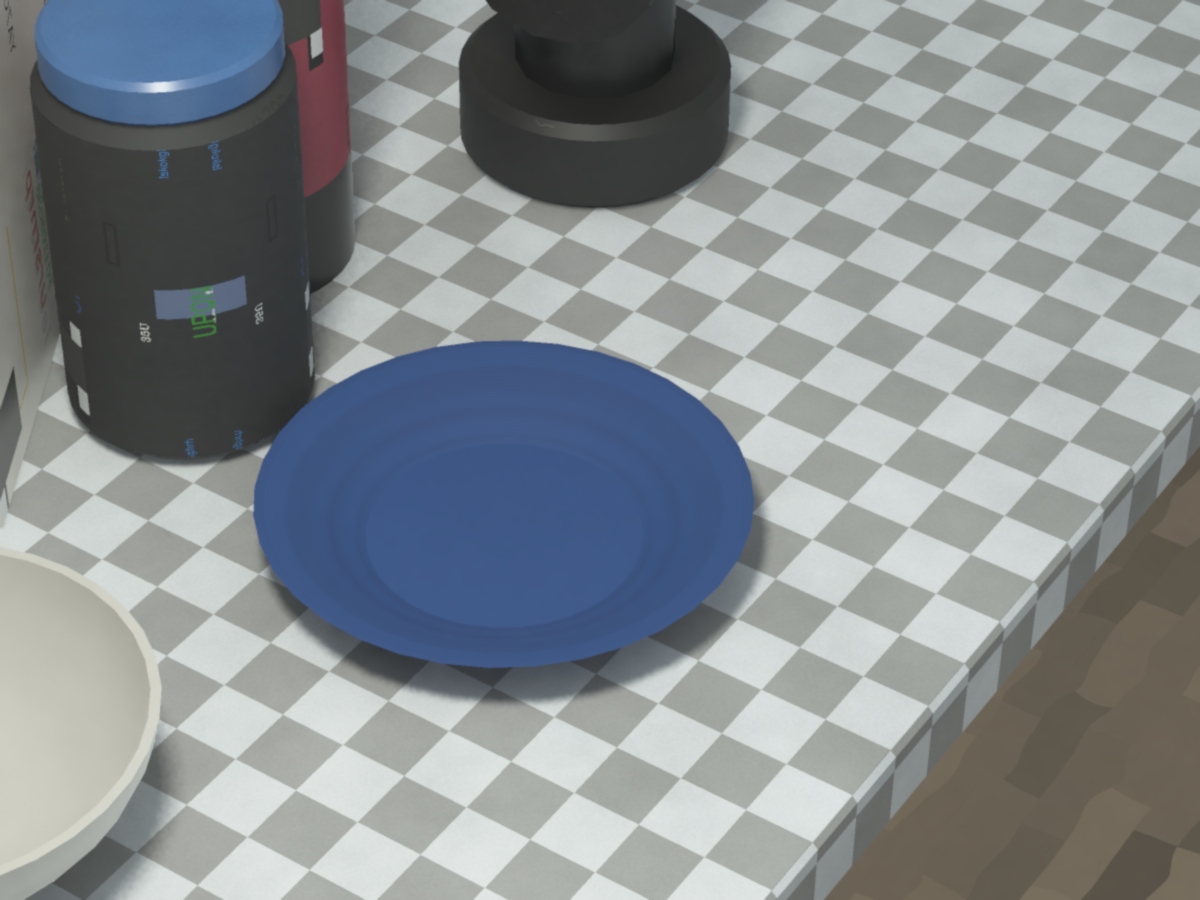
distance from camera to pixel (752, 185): 44.7 inches
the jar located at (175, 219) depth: 37.4 inches
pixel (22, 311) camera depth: 39.6 inches
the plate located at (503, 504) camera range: 39.2 inches
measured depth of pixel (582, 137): 43.3 inches
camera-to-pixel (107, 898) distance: 34.4 inches
